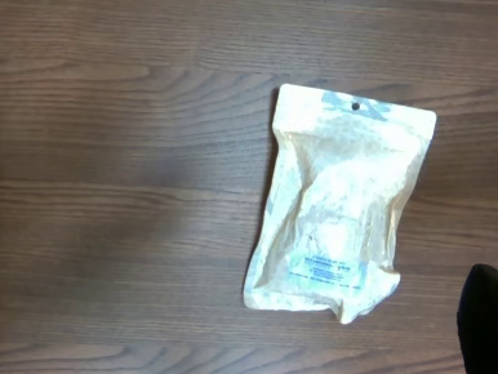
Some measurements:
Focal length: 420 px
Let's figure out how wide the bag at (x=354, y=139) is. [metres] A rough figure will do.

0.13

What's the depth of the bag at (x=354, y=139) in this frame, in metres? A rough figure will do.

0.42

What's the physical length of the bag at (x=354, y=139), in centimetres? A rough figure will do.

22

